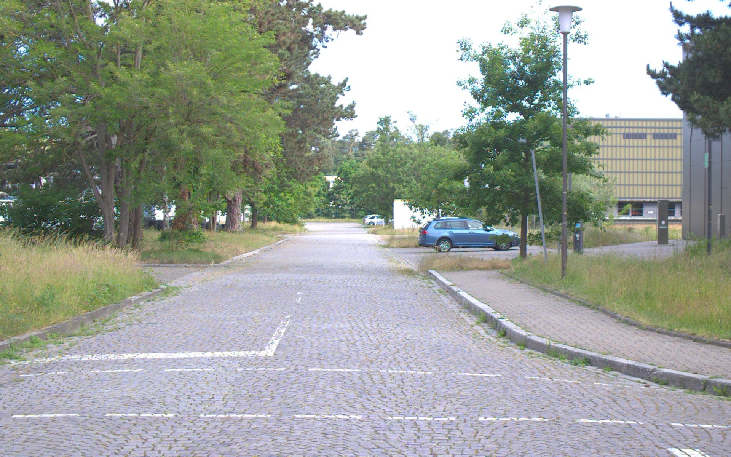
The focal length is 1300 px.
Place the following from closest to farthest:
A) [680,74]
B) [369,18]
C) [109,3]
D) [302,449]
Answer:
[302,449] < [680,74] < [109,3] < [369,18]

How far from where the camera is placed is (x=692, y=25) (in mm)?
27979

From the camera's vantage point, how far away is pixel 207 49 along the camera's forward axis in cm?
3898

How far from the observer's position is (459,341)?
1671 centimetres

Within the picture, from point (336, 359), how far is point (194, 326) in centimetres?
451

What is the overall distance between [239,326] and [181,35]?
72.9 ft

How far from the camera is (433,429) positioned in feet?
31.0

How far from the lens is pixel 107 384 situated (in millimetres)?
11843

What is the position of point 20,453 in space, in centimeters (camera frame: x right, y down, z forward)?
(-219, 146, 837)

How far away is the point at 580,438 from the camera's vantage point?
9232mm

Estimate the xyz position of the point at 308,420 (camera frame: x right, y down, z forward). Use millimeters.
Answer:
(-411, 1463, 9761)

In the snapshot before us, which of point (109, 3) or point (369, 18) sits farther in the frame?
point (369, 18)

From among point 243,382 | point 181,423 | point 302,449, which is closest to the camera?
point 302,449

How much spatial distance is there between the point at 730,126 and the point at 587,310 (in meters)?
6.66

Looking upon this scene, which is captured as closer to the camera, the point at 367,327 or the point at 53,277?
the point at 367,327

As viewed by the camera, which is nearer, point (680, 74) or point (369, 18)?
point (680, 74)

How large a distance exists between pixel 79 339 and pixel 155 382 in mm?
5258

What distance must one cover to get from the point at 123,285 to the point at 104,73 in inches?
786

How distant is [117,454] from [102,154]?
38860 millimetres

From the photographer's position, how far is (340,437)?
356 inches

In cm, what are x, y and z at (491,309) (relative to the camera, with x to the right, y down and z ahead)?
(210, 140, 2136)

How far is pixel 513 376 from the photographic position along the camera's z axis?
12978 mm

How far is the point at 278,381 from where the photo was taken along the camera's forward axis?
11995 millimetres
